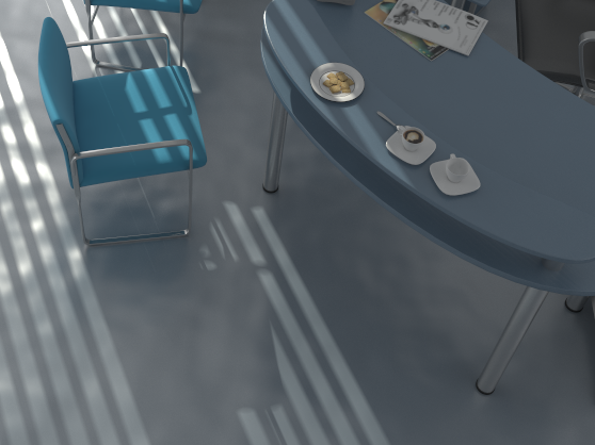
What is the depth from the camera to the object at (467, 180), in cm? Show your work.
Edge pixels: (431, 177), (477, 177)
Real size parallel to the image plane ≈ 12.6 cm
Size in the image = 477 - 431 = 46 px
Focal length ≈ 950 px
Distance = focal length × real size / size in the image = 950 × 12.6 / 46 = 260.2 cm
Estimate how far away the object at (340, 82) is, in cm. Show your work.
Edge pixels: (310, 82), (364, 82)
Real size parallel to the image plane ≈ 16.0 cm
Size in the image = 364 - 310 = 54 px
Distance = focal length × real size / size in the image = 950 × 16.0 / 54 = 281.5 cm
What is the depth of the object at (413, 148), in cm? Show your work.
Edge pixels: (397, 126), (432, 153)
Real size parallel to the image plane ≈ 12.4 cm
Size in the image = √((432 - 397)² + (153 - 126)²) = 44 px
Distance = focal length × real size / size in the image = 950 × 12.4 / 44 = 267.7 cm
